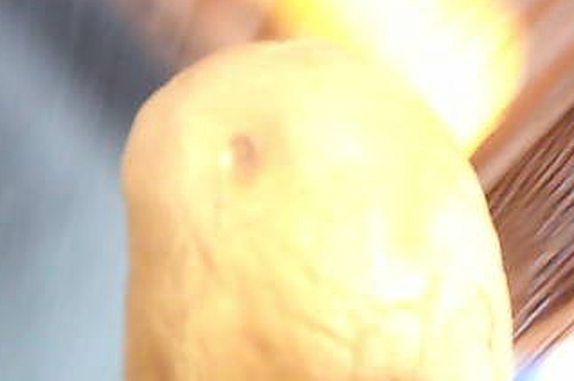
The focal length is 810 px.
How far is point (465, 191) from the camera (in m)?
0.11
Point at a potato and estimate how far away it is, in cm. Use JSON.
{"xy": [313, 351], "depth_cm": 10.0}
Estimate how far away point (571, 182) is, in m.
0.31
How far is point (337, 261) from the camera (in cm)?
9.8
